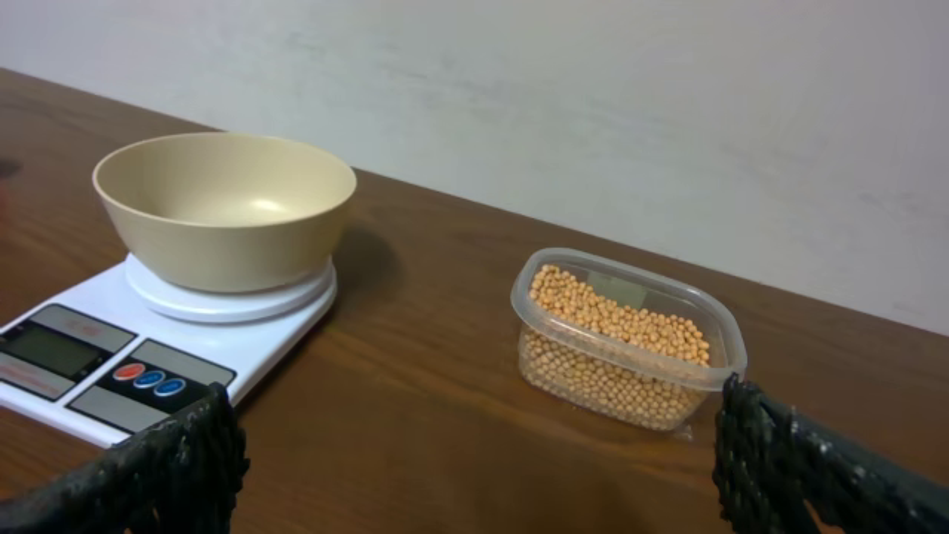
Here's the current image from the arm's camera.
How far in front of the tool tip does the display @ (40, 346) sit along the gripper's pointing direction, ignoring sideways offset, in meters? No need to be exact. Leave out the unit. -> 0.16
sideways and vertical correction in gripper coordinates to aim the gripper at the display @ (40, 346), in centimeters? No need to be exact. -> 26 left; 9 down
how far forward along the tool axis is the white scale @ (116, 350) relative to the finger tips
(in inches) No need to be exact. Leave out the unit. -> 7
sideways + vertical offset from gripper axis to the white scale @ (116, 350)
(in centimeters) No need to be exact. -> 22 left; 10 down
